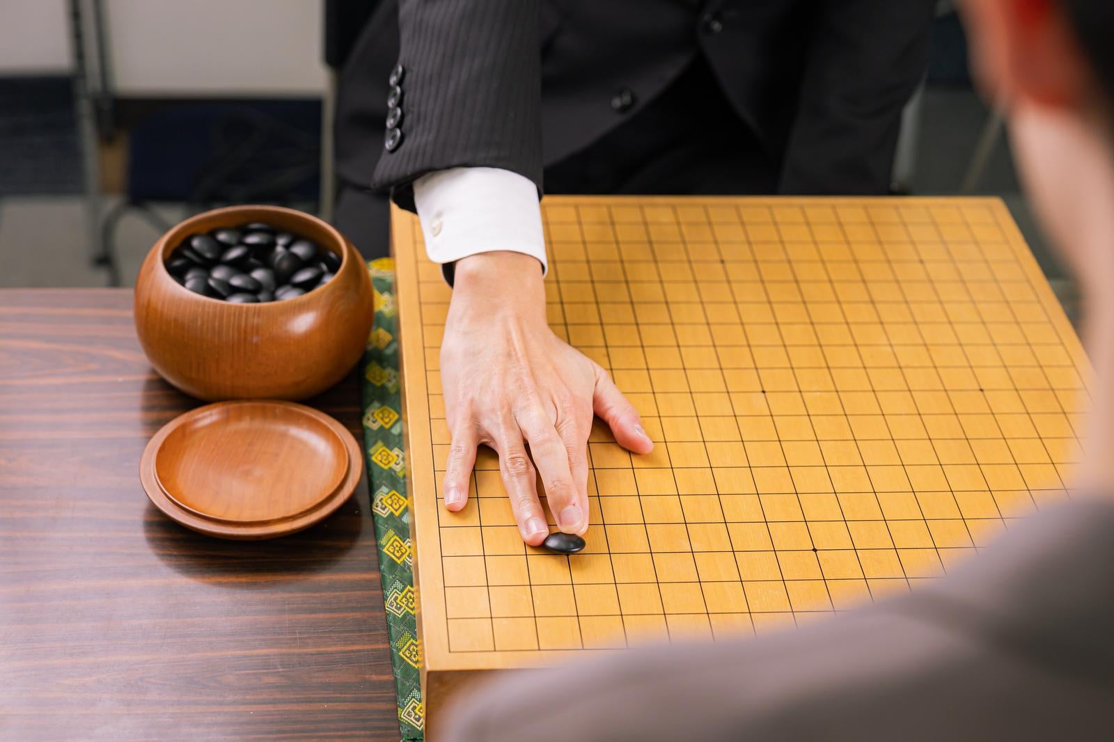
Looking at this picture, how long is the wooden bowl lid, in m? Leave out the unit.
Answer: 0.13
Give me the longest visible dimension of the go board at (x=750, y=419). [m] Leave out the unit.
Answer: 0.41
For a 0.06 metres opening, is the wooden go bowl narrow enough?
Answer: no
